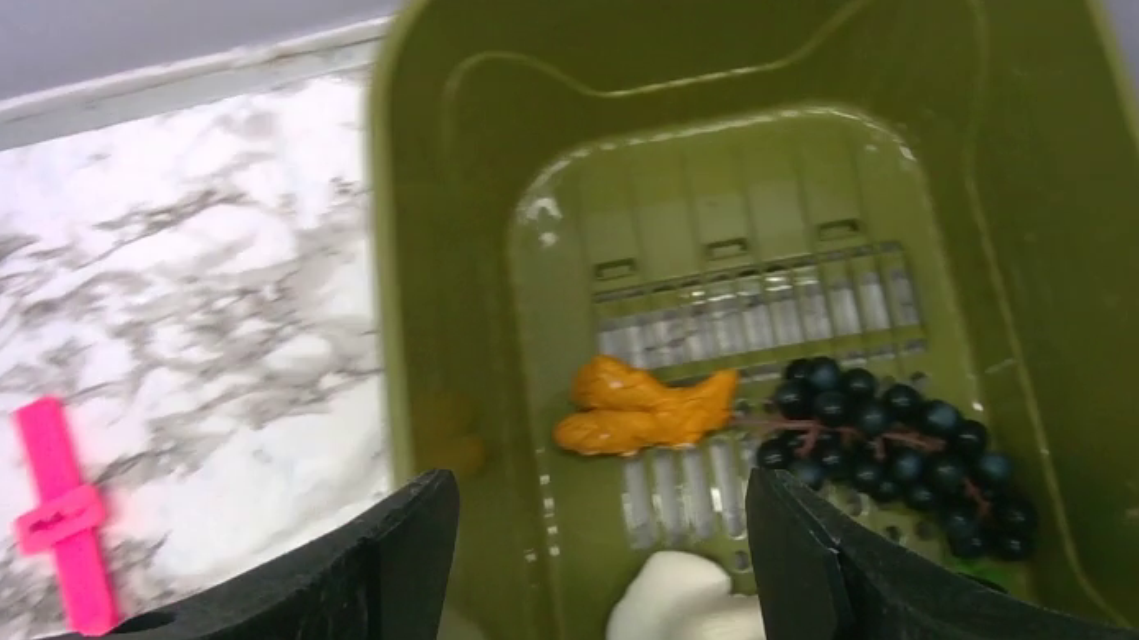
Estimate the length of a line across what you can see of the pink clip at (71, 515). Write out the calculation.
Actual size: about 5.2 cm
Edge pixels: (16, 522), (104, 512)
Size in pixels = sqrt((104 - 16)^2 + (522 - 512)^2) = 89 px
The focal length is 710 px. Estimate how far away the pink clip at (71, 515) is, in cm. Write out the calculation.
Distance = focal length * actual size / size in pixels = 710 * 5.2 / 89 = 41.5 cm
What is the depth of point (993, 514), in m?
0.345
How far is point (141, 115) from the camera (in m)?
0.475
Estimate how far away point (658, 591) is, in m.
0.350
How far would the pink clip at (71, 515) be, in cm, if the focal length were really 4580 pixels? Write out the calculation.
Distance = focal length * actual size / size in pixels = 4580 * 5.2 / 89 = 267.6 cm
